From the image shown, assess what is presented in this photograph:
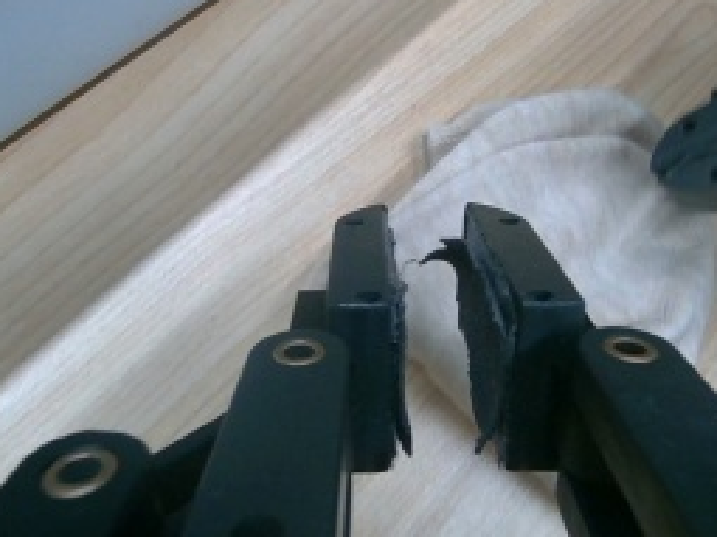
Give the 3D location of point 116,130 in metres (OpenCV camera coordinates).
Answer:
(-0.061, -0.035, 0.157)

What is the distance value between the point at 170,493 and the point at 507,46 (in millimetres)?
165

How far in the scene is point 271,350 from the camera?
7.3 cm

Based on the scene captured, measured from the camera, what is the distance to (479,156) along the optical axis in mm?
156

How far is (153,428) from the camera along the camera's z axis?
137mm

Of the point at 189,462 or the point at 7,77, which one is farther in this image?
the point at 7,77

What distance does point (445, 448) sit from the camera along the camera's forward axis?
14.5 centimetres

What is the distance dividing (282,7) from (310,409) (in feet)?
0.480

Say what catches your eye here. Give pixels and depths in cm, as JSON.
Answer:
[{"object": "cloth", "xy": [575, 198], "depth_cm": 15.2}]

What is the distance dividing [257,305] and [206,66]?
2.69 inches

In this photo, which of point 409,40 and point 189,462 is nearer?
point 189,462

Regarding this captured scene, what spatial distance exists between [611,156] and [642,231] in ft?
0.071

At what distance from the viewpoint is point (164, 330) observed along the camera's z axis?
14.4 cm

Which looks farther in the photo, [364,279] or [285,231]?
[285,231]

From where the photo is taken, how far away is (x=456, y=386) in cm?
13.5

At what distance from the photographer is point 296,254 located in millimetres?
155

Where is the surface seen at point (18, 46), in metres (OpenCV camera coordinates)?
(-0.071, -0.047, 0.130)

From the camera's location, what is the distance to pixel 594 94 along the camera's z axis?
0.164m
